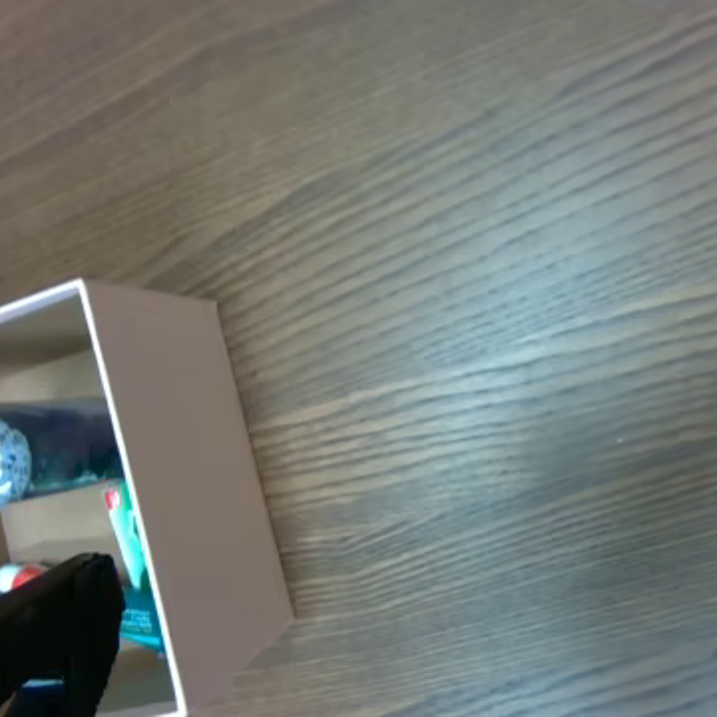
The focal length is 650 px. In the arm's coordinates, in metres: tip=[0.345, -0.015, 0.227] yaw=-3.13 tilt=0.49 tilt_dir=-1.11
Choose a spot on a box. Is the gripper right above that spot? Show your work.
Box: pixel (228, 596)
Going straight down, the gripper lands at: (529, 430)
Error right in the picture ≈ -0.135 m
Error up in the picture ≈ -0.077 m
Picture right, in the arm's axes = (cos(yaw), sin(yaw)) = (cos(-3.13), sin(-3.13)) = (-1.000, -0.012)
Picture up, in the arm's axes = (-sin(yaw), cos(yaw)) = (0.012, -1.000)
Move = error right * picture right + error up * picture up = -0.135 * (-1.000, -0.012) + (-0.077) * (0.012, -1.000) = (0.134, 0.079) m
New position = tip + move = (0.345, -0.015) + (0.134, 0.079) = (0.479, 0.064) m
Distance to move = sqrt(0.134^2 + 0.079^2) = 0.156 m
Lined up (within 0.02 m)? 0.156 >= 0.02, so no
